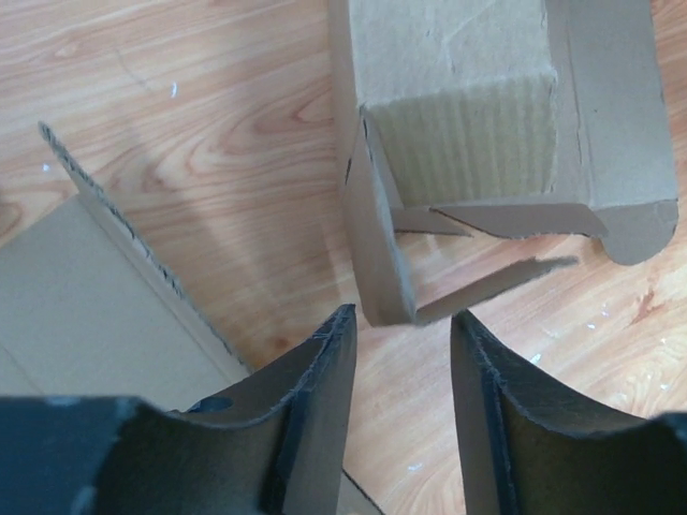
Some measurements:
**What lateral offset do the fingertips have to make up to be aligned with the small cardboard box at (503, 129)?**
Right 2.6 cm.

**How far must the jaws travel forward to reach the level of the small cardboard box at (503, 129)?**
2.1 cm.

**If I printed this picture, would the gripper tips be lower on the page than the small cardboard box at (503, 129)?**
Yes.

